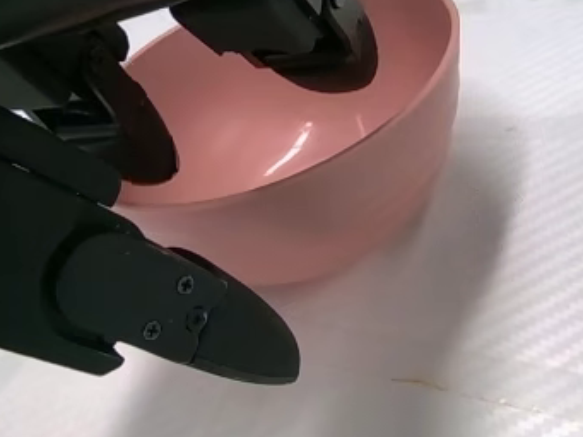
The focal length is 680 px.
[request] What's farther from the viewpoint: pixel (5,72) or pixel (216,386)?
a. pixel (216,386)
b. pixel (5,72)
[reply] a
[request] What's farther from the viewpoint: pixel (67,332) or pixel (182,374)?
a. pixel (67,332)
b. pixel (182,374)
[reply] b
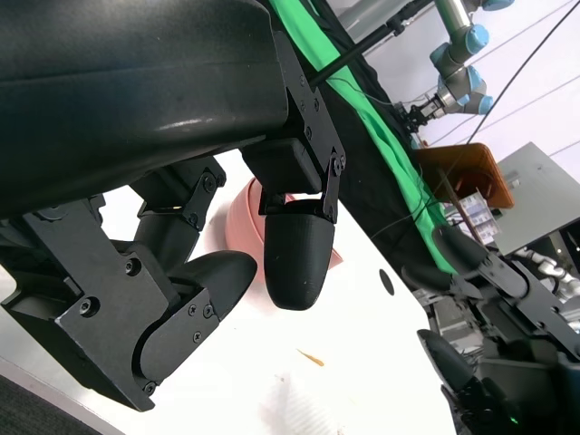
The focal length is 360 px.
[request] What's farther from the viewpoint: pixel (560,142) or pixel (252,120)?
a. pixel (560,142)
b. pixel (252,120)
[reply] a
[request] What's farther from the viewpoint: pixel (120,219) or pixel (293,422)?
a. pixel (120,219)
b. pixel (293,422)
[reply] b
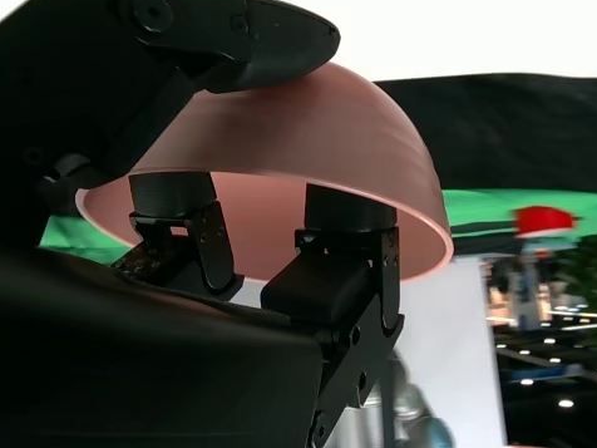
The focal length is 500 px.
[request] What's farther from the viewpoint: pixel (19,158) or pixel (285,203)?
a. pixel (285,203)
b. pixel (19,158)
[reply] a
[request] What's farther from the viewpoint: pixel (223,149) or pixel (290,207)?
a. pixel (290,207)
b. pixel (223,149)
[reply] a
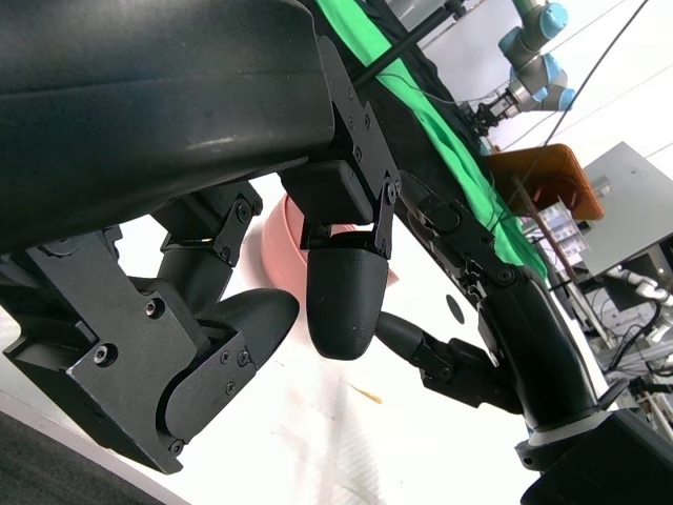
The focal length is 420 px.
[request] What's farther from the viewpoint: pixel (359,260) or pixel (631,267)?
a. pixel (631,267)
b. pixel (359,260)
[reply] a
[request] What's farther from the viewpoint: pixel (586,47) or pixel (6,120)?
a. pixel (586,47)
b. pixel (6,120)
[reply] a
